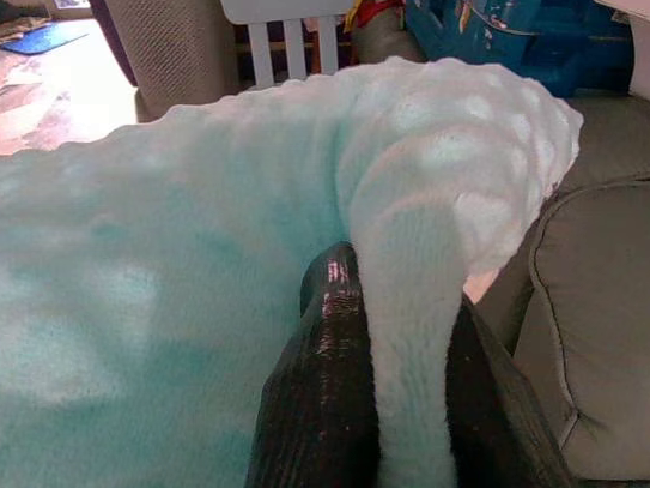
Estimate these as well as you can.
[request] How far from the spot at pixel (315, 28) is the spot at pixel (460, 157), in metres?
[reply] roughly 1.245 m
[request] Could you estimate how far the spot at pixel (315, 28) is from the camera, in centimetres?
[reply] roughly 121.7 cm
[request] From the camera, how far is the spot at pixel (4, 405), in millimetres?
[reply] roughly 86 mm
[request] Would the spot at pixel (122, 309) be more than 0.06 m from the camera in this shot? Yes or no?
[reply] yes
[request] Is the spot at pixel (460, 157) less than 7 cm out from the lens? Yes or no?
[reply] no
